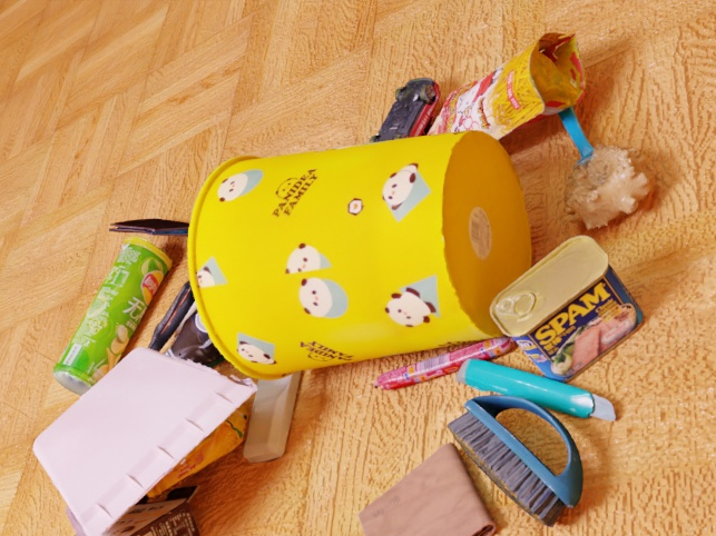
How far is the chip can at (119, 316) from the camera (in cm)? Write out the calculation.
Opposite edges: (154, 244), (71, 391)
True size parallel to the image plane ≈ 22.4 cm
Size in pixels = √((154 − 71)² + (391 − 244)²) = 169 px
Focal length ≈ 1020 px
Distance = focal length × true size ÷ size in pixels = 1020 × 22.4 ÷ 169 = 135.2 cm
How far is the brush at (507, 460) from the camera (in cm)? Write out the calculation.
Opposite edges: (470, 399), (576, 506)
True size parallel to the image plane ≈ 12.2 cm
Size in pixels = √((576 − 470)² + (506 − 399)²) = 151 px
Distance = focal length × true size ÷ size in pixels = 1020 × 12.2 ÷ 151 = 82.4 cm
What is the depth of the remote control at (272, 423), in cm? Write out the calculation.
Opposite edges: (281, 378), (260, 462)
True size parallel to the image plane ≈ 9.2 cm
Size in pixels = √((281 − 260)² + (462 − 378)²) = 87 px
Distance = focal length × true size ÷ size in pixels = 1020 × 9.2 ÷ 87 = 107.9 cm
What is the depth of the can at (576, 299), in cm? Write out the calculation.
Opposite edges: (502, 333), (605, 252)
True size parallel to the image plane ≈ 11.0 cm
Size in pixels = √((605 − 502)² + (333 − 252)²) = 131 px
Distance = focal length × true size ÷ size in pixels = 1020 × 11.0 ÷ 131 = 85.6 cm
